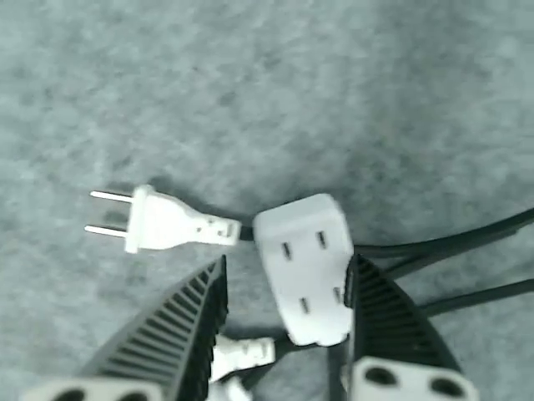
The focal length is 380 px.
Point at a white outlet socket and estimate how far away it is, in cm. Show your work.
Position in the image: (305, 267)
Edges: (291, 202), (337, 343)
Size in pixels = sqrt((337 - 291)^2 + (343 - 202)^2) = 148 px
Physical size: about 5.6 cm
Depth = focal length * physical size / size in pixels = 380 * 5.6 / 148 = 14.4 cm
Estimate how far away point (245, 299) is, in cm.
15.3
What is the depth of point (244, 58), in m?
0.138
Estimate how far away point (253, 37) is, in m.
0.137
